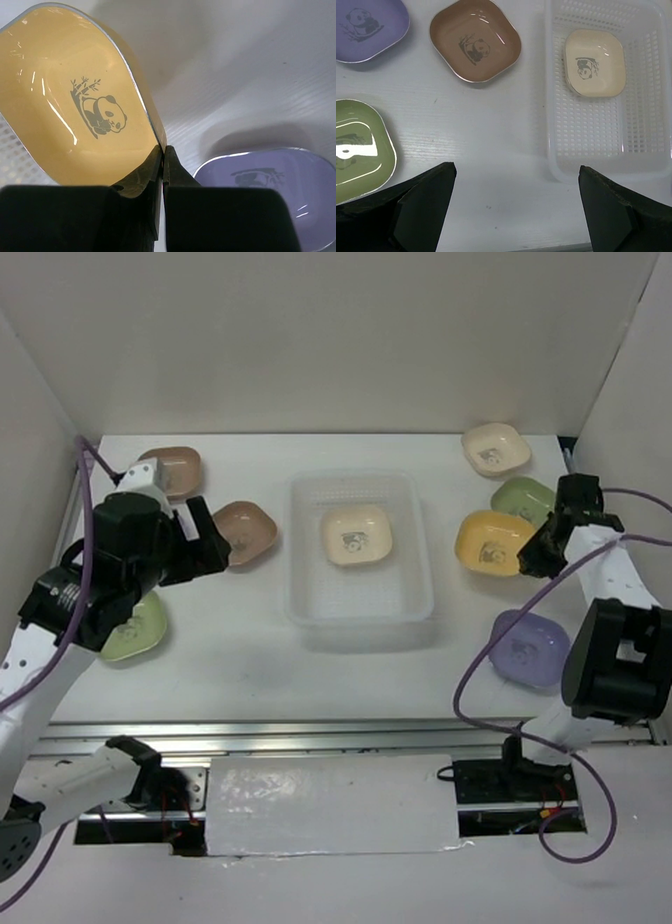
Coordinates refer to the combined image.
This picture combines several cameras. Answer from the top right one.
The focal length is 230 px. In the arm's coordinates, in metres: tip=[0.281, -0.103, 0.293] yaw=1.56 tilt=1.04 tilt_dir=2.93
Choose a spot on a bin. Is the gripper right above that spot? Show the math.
Bin: pixel (611, 132)
Going straight down, the gripper lands at: (469, 171)
Offset right in the image ~ 0.304 m
Offset up in the image ~ 0.088 m
Image right, in the arm's axes = (cos(yaw), sin(yaw)) = (cos(1.56), sin(1.56)) = (0.011, 1.000)
Image up, in the arm's axes = (-sin(yaw), cos(yaw)) = (-1.000, 0.011)
Move = offset right * image right + offset up * image up = 0.304 * (0.011, 1.000) + 0.088 * (-1.000, 0.011) = (-0.085, 0.305) m
New position = tip + move = (0.281, -0.103) + (-0.085, 0.305) = (0.196, 0.202) m
Distance to move = sqrt((-0.085)**2 + 0.305**2) = 0.317 m
Lined up (within 0.02 m)? 0.317 >= 0.02, so no
